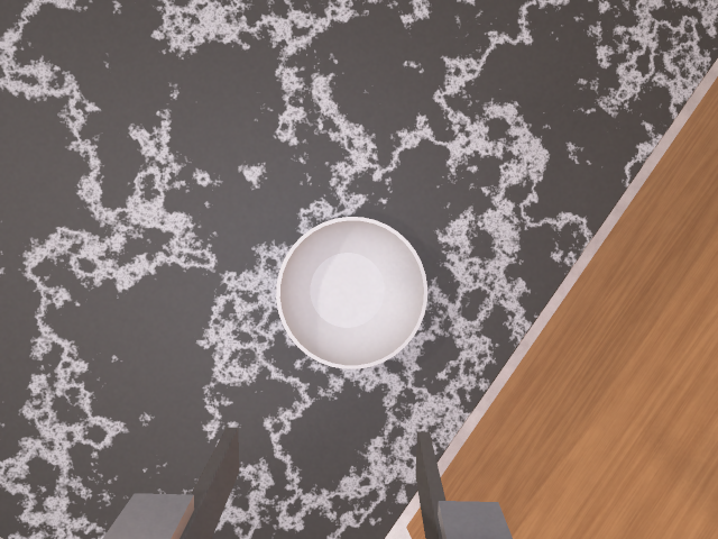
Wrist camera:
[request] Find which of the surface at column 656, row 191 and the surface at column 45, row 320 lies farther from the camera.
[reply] surface at column 656, row 191
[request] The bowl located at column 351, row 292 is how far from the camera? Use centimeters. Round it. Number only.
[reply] 46
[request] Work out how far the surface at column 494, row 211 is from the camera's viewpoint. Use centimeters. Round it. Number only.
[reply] 48
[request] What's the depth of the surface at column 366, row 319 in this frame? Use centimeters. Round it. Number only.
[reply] 46
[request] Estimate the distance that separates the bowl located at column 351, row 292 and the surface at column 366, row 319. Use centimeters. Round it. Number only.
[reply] 3
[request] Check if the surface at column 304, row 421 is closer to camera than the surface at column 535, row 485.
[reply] Yes.
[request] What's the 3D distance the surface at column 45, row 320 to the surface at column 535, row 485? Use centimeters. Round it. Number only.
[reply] 80
